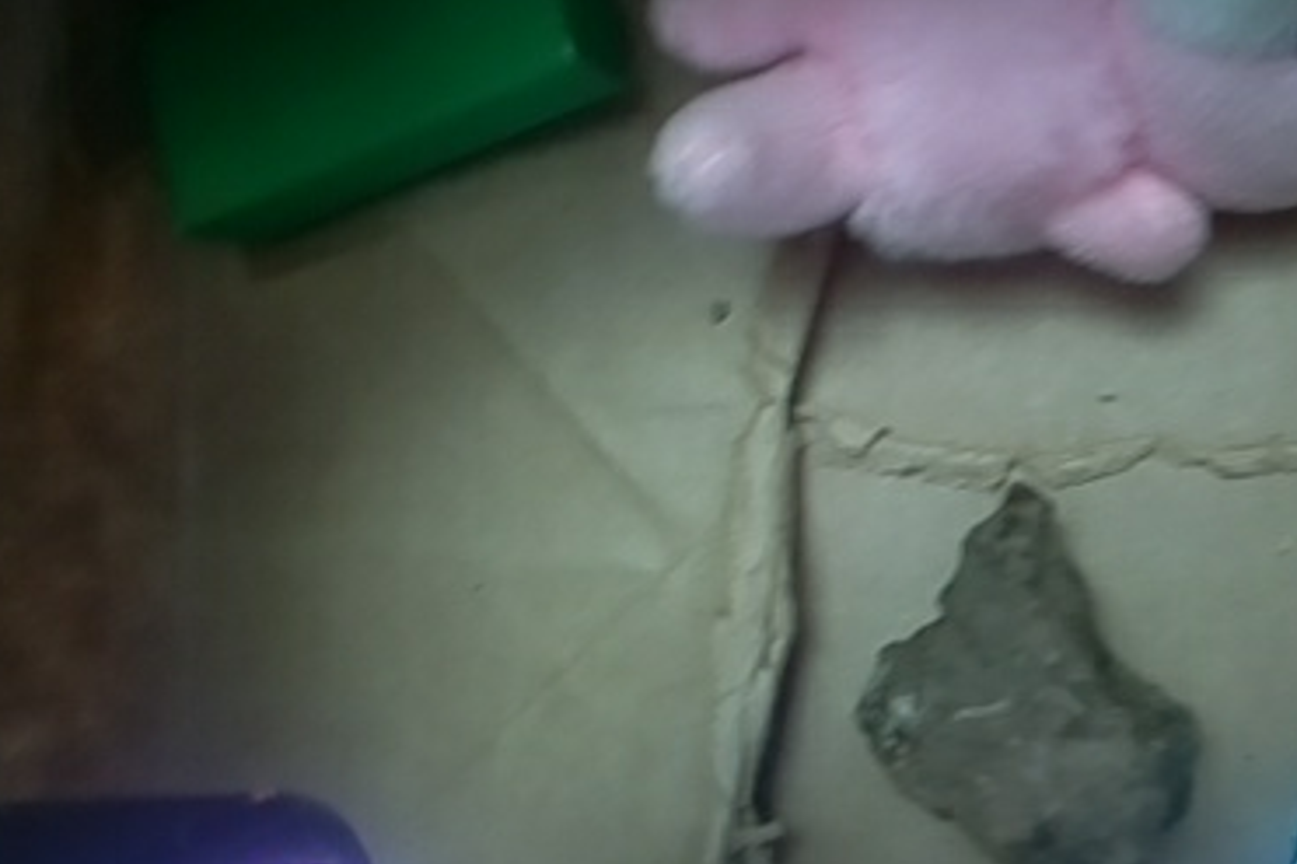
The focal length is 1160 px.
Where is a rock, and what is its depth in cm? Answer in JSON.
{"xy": [1001, 715], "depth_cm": 11.2}
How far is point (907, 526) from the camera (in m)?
0.14
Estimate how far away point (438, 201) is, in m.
0.15
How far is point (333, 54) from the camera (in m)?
0.14
